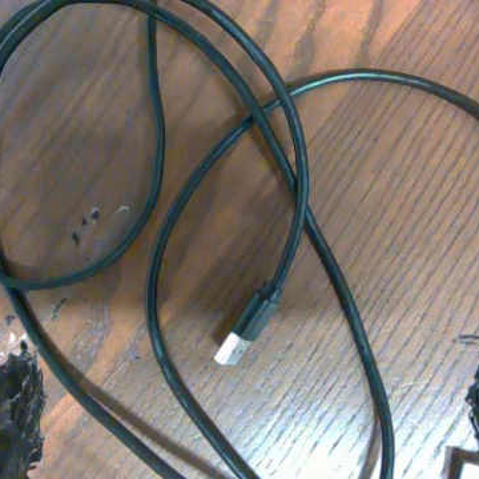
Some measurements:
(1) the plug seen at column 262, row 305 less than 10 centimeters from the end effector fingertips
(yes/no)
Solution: Yes
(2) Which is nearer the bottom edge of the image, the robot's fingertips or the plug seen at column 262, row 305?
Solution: The robot's fingertips
